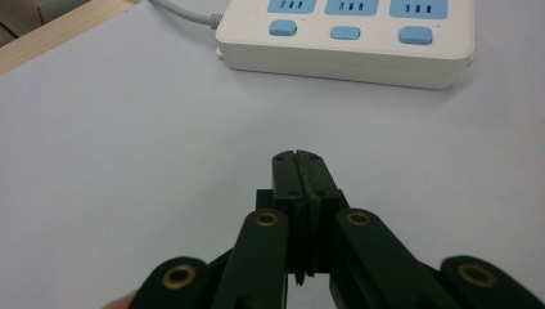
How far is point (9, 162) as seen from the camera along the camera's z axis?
0.714ft

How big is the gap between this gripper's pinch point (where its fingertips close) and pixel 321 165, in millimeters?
16

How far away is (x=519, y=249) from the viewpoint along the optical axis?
0.139m

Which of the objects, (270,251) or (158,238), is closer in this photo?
(270,251)

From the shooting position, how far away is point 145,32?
0.872ft

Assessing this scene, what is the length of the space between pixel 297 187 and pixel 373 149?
0.105 metres

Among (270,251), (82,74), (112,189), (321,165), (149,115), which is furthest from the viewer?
(82,74)

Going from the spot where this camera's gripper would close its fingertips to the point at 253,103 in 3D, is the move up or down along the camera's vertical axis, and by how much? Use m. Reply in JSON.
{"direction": "up", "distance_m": 0.045}

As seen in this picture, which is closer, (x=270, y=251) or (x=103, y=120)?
(x=270, y=251)

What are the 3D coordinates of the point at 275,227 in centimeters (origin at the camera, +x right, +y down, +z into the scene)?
(0.1, 1.8, 6.9)

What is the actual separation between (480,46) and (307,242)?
0.206 meters

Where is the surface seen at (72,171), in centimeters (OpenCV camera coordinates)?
(-14.7, 1.3, 20.4)

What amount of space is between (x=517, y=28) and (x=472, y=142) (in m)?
0.103

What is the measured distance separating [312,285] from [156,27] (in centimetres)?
26.2

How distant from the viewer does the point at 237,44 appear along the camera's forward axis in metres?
0.195

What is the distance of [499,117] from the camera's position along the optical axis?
0.171m

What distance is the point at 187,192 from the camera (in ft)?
0.595

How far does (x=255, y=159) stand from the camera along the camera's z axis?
0.184 m

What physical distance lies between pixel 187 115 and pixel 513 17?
251mm

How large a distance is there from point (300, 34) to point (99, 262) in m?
0.193

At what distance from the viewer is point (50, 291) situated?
0.166 metres

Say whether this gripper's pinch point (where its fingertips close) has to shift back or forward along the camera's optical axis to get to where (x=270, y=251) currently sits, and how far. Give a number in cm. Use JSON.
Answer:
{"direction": "back", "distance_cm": 5.3}

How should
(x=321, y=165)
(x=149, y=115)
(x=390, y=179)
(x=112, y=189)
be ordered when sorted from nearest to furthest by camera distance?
(x=321, y=165), (x=390, y=179), (x=112, y=189), (x=149, y=115)

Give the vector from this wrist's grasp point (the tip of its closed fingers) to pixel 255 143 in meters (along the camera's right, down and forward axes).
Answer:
(-0.021, -0.015, 0.076)

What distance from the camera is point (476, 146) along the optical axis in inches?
6.49

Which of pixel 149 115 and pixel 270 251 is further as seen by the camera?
pixel 149 115

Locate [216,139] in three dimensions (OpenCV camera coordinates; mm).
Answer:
(-39, -11, 196)
